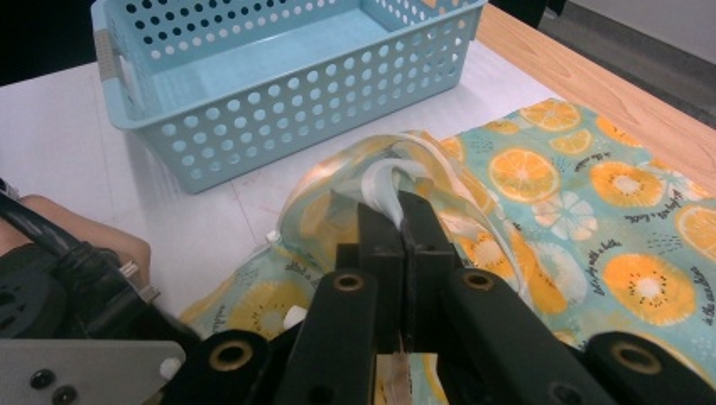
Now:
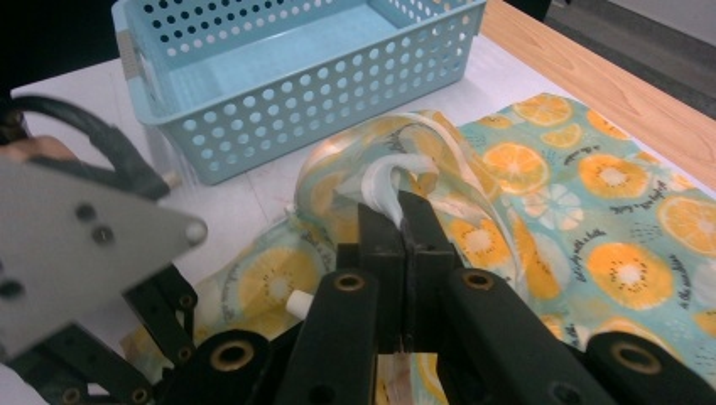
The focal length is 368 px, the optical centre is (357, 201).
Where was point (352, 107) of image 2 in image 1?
[343, 112]
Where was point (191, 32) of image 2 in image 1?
[177, 34]
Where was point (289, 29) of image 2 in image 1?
[280, 33]
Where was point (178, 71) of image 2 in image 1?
[162, 75]
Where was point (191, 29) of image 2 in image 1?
[177, 31]
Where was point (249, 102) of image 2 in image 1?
[233, 105]
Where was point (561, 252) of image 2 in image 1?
[576, 263]
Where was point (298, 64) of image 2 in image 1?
[286, 68]
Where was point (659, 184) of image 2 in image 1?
[674, 193]
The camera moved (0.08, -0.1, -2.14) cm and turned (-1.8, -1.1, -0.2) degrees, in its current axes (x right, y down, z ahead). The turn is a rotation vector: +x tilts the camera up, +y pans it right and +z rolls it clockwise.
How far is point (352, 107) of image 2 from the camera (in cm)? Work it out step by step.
In image 1: (343, 112)
Lens distortion: small
With the camera's turn undone = (343, 112) rotated by (1.8, 1.1, 0.2) degrees = (350, 100)
Shift in y = 100 - 107 = -7 px, too small to triangulate
Depth by eye ≈ 32.2 cm
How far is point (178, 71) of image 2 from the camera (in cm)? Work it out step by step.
In image 1: (162, 75)
Lens distortion: small
With the camera's turn undone = (162, 75) rotated by (1.8, 1.1, 0.2) degrees = (169, 63)
Shift in x = 169 - 178 = -9 px, too small to triangulate
Depth by eye ≈ 41.7 cm
